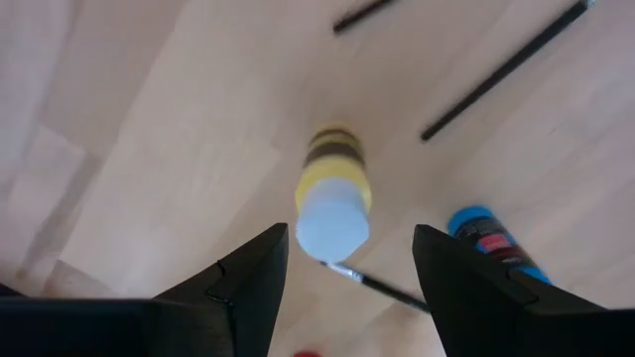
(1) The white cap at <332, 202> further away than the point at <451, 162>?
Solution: no
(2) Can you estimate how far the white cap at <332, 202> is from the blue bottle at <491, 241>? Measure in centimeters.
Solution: 12.0cm
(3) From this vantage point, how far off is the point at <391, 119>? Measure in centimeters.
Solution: 19.6cm
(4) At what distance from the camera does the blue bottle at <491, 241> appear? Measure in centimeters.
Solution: 18.2cm
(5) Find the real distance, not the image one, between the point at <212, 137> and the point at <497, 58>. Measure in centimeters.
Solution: 17.6cm
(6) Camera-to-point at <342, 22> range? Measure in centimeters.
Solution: 17.4cm
